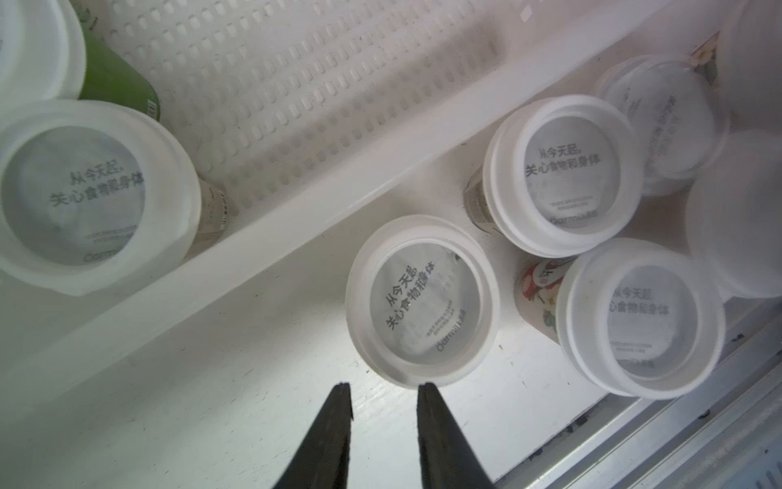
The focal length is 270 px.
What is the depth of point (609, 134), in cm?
12.8
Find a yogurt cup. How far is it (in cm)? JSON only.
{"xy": [552, 194], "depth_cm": 13.2}
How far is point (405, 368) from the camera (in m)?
0.117
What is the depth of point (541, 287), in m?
0.165
